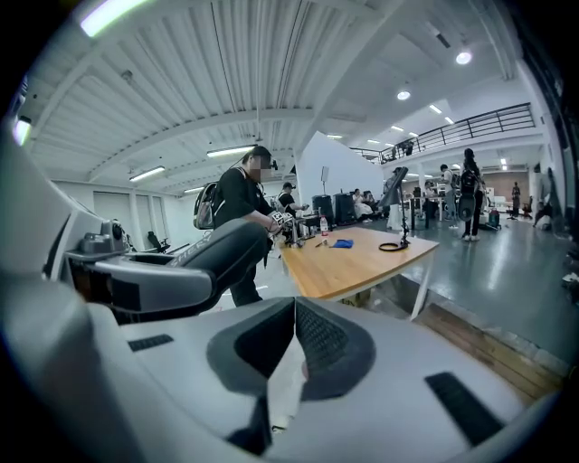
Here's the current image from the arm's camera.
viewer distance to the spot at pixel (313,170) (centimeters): 407
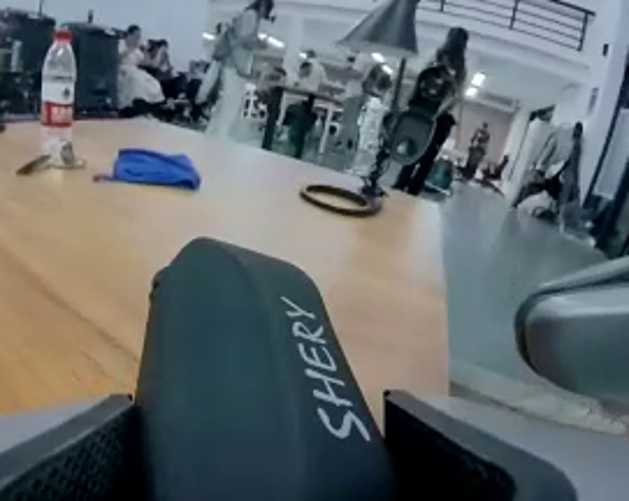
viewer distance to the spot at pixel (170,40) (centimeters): 427
